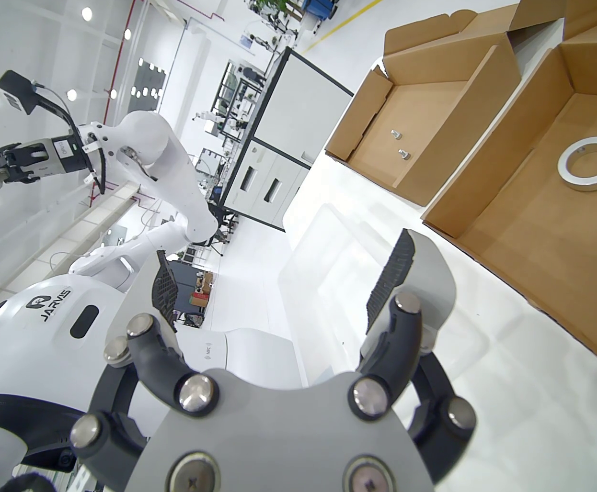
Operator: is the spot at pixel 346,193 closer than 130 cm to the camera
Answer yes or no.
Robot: Yes
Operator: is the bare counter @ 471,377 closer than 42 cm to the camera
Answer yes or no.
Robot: Yes
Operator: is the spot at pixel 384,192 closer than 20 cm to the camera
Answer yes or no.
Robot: No
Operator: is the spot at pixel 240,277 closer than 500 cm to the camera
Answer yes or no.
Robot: Yes
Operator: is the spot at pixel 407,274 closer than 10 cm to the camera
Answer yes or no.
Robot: Yes
